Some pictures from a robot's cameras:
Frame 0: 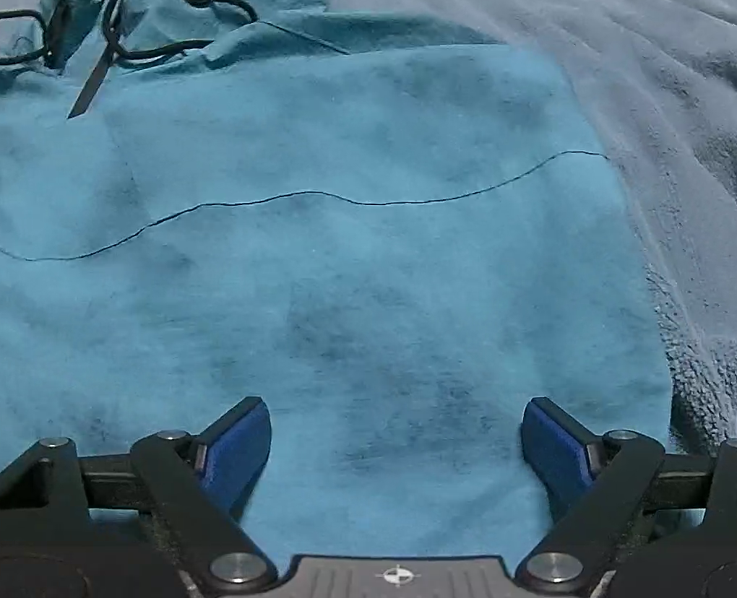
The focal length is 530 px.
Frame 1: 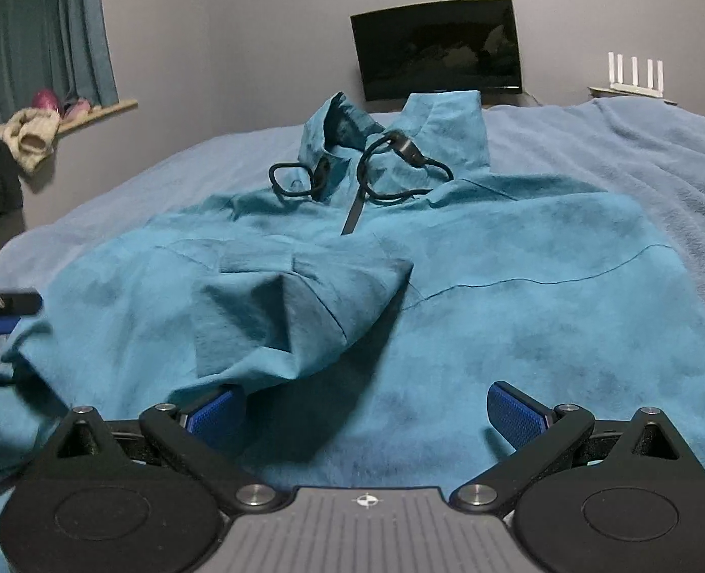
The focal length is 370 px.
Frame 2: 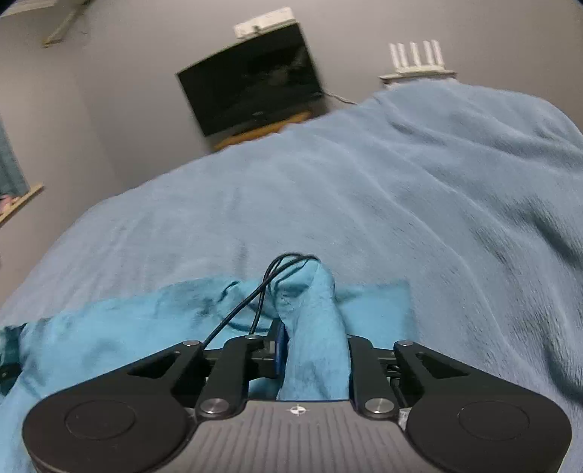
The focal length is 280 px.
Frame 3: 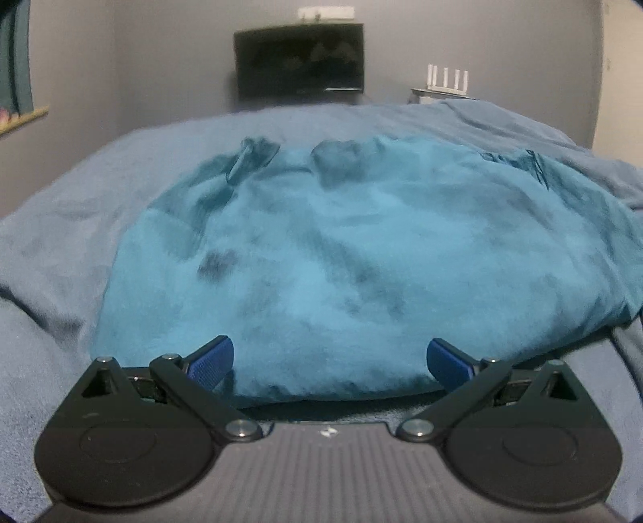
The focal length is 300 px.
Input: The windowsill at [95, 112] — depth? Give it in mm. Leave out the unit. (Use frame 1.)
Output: 1522
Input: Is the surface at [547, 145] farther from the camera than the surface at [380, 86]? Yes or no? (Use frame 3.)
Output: no
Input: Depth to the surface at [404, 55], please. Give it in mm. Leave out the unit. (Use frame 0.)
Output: 293
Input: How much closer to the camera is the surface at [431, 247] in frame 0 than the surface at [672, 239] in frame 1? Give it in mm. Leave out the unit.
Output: 52
